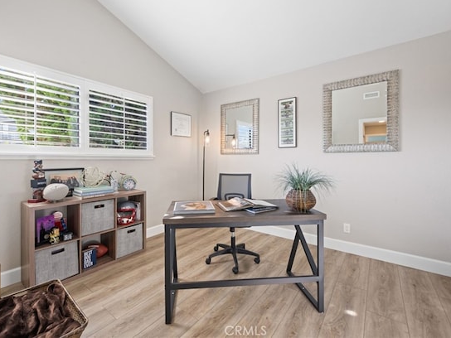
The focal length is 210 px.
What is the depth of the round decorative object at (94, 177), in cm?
235.2
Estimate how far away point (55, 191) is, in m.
1.938
